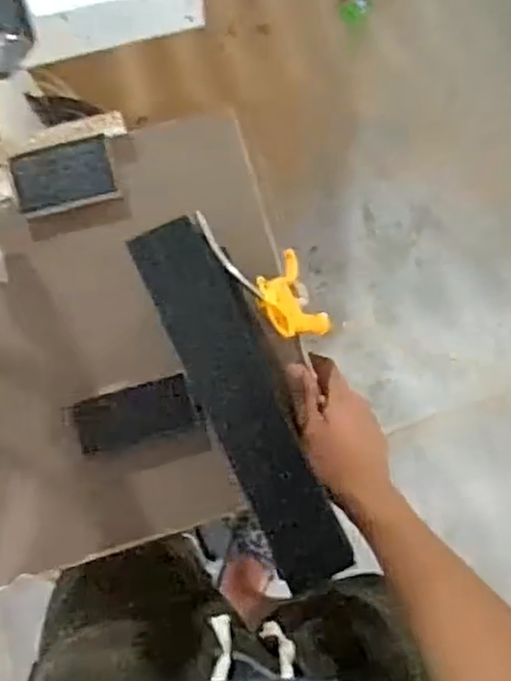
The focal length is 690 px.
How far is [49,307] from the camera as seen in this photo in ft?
2.18

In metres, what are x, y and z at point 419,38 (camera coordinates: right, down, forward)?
(0.418, -0.770, 1.700)

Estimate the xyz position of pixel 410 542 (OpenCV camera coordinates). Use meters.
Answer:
(0.126, 0.164, 0.569)

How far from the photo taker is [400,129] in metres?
1.77

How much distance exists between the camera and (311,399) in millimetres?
646

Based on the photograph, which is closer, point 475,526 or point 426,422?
point 426,422

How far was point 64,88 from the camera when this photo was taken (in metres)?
1.26

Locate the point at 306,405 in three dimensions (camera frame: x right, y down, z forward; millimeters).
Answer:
(48, 60, 644)

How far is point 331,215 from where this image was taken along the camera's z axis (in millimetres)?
1531

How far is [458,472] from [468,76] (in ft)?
3.36

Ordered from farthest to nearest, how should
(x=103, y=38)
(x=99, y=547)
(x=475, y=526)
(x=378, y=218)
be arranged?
(x=475, y=526) → (x=378, y=218) → (x=103, y=38) → (x=99, y=547)

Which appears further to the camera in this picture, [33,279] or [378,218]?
[378,218]

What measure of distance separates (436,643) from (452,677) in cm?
2.6

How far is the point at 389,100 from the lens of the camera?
175.6 centimetres

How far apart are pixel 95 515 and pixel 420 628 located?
309 mm

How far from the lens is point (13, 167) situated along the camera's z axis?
2.148ft

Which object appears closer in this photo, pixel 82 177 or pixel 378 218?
pixel 82 177

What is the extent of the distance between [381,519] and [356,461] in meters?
0.06

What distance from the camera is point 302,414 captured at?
649 millimetres

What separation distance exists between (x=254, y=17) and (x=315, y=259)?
2.109ft

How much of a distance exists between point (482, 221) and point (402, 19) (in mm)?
559

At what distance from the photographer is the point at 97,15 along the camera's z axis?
3.142ft

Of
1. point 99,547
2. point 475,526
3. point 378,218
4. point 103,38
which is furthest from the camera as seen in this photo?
point 475,526
